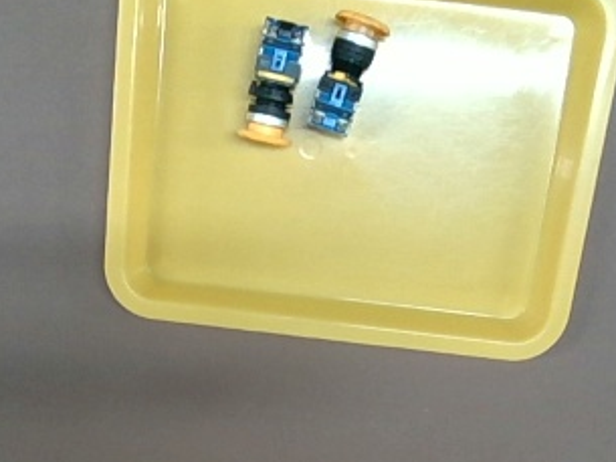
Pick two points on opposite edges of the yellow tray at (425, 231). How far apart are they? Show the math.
Actual size ≈ 33.3 cm
Edges: (113, 115), (597, 170)
Size in the image = √((597 − 113)² + (170 − 115)²) = 487 px
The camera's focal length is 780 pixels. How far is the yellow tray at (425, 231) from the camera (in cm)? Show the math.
Depth = focal length × actual size ÷ size in the image = 780 × 33.3 ÷ 487 = 53.3 cm
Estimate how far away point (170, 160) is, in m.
0.566
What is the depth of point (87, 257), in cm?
58.7
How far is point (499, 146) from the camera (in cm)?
55.1
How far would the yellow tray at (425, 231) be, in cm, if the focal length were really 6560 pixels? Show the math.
Depth = focal length × actual size ÷ size in the image = 6560 × 33.3 ÷ 487 = 448.6 cm
